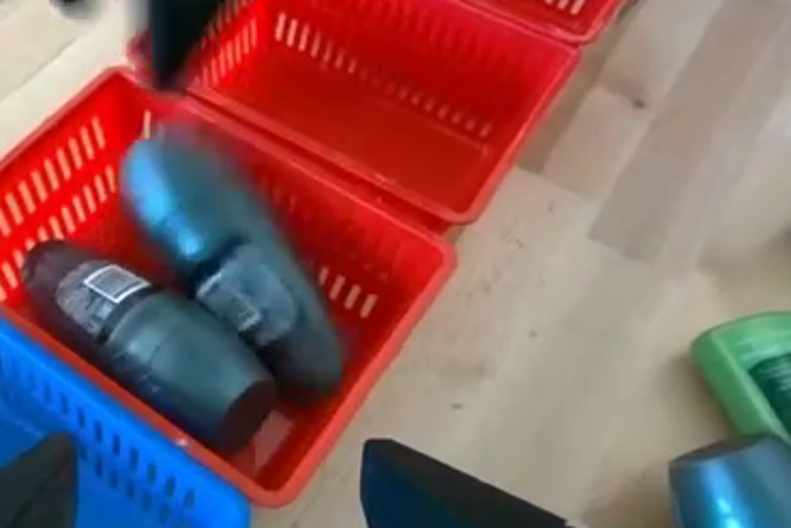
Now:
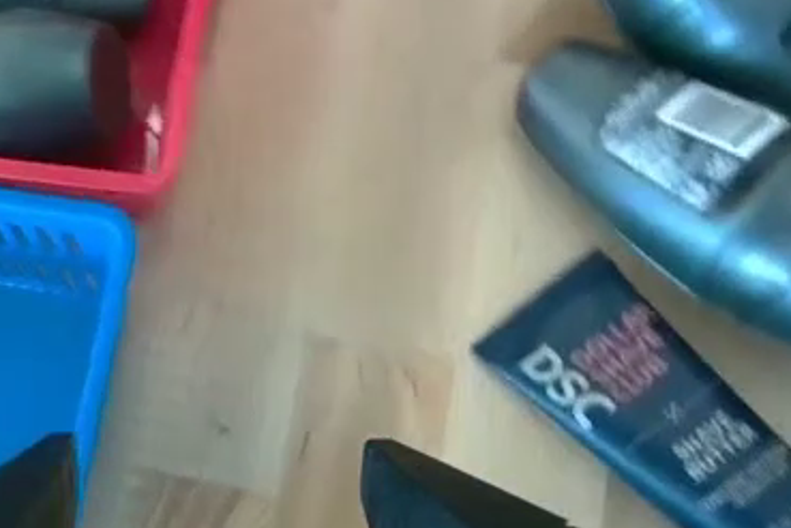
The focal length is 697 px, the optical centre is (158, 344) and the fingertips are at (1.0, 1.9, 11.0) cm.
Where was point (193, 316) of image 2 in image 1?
out of view
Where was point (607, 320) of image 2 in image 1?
out of view
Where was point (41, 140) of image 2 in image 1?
[177, 414]
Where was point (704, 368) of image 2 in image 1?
out of view
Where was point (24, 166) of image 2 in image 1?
[163, 422]
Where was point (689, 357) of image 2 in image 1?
out of view
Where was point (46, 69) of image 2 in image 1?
[211, 376]
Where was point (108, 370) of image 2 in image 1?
out of view
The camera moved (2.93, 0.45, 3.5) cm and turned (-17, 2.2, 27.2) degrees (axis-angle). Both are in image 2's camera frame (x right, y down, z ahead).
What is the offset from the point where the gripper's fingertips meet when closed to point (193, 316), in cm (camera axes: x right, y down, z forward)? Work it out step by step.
In image 1: out of view, so can't triangulate
Depth ~ 21.5 cm
Right of the camera = (x - centre x) * depth / focal length = (193 - 158) * 21.5 / 697 = 1.1 cm
Down from the camera = (y - centre y) * depth / focal length = (316 - 344) * 21.5 / 697 = -0.9 cm
Offset = (right, down, depth) - fingertips = (1.1, -0.9, 21.5) - (1.0, 1.9, 11.0) = (0.1, -2.8, 10.5) cm
Between the fingers? no
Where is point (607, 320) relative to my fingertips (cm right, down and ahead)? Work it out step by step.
In image 1: out of view, so can't triangulate
Depth ~ 19.1 cm
Right of the camera ~ 12.5 cm
Down from the camera ~ -0.6 cm
Offset = (right, down, depth) - fingertips = (12.5, -0.6, 19.1) - (1.0, 1.9, 11.0) = (11.5, -2.5, 8.1) cm
Between the fingers? no
